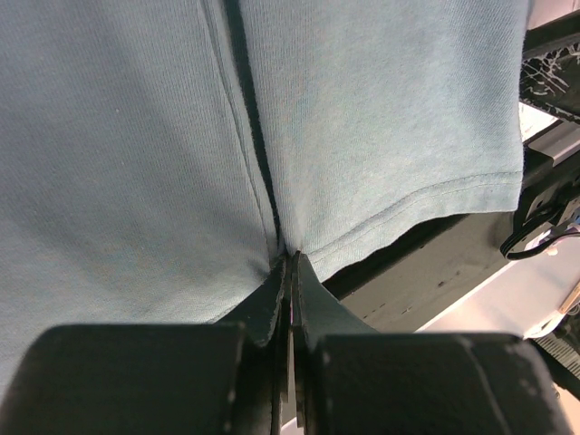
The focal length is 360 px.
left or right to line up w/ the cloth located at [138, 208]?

Left!

